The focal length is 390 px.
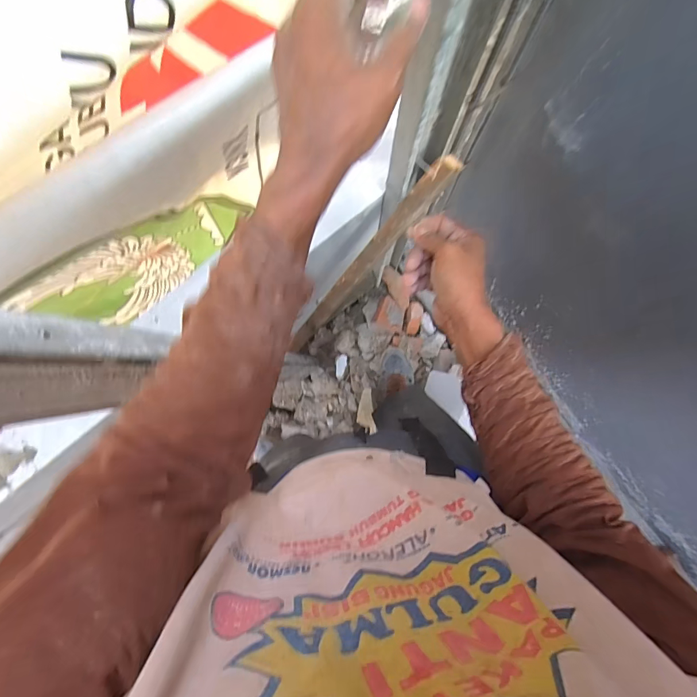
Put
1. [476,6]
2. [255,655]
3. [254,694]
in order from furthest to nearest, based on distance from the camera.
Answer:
[476,6]
[255,655]
[254,694]

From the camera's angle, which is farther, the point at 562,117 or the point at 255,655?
the point at 562,117

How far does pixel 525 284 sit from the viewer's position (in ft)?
3.035

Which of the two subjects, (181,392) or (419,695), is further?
(181,392)

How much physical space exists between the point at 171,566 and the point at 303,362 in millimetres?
793

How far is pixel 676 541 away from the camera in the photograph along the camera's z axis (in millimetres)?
1226

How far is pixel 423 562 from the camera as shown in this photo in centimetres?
28.0

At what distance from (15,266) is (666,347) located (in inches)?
37.59

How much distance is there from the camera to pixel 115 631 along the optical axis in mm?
178

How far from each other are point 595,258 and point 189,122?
63.4cm

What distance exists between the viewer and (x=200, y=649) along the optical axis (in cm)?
20.6

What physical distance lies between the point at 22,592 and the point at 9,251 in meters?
0.425

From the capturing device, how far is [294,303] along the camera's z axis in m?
0.274

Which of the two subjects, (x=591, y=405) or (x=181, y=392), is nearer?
(x=181, y=392)

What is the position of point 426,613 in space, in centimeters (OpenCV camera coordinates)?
(4.7, 16.2, 23.6)

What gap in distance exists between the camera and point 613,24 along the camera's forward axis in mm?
379

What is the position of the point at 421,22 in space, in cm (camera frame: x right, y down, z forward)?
(4.5, -19.9, 23.6)

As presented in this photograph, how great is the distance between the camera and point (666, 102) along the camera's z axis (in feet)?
1.291

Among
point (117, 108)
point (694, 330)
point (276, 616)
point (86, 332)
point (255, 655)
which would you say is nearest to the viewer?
point (255, 655)

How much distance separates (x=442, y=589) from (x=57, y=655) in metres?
0.208

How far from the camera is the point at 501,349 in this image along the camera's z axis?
362 mm

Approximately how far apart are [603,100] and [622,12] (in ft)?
0.279

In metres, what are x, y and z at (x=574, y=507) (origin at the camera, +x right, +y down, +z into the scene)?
(0.188, 0.132, 0.321)
